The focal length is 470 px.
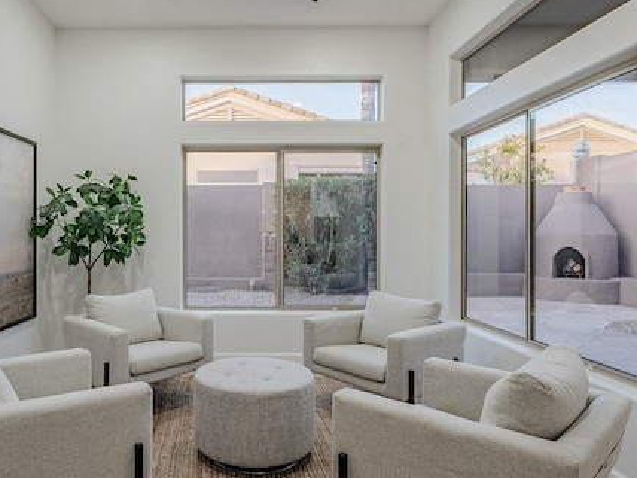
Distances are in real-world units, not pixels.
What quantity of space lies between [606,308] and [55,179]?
14.9 ft

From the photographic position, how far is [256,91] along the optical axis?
4.72 metres

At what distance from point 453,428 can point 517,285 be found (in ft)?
7.68

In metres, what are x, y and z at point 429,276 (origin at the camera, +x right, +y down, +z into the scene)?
(1.08, 0.37, 4.85)

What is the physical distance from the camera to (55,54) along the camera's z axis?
4.29 m

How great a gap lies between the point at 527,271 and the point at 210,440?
2.51 m

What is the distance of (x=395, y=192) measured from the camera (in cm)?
481

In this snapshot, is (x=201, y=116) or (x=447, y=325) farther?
(x=201, y=116)

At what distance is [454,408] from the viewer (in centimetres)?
250

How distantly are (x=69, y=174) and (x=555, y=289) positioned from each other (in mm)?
4258

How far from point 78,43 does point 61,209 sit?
178 centimetres

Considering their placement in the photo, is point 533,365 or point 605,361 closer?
point 533,365

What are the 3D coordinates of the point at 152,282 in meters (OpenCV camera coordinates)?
(-1.66, 0.43, 4.48)

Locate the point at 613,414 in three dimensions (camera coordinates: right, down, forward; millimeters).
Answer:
(1019, 614, 1795)

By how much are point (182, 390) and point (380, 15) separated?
3.82 m

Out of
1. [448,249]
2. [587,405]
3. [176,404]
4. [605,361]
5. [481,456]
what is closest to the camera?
[481,456]

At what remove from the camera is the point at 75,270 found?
4.30m

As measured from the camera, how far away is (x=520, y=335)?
369 centimetres

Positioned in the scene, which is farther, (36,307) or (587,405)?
(36,307)

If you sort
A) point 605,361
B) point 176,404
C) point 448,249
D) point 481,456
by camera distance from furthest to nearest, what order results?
point 448,249
point 176,404
point 605,361
point 481,456

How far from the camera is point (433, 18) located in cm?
460

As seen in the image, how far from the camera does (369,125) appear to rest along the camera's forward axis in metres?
4.77

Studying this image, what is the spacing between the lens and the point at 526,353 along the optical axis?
11.3ft
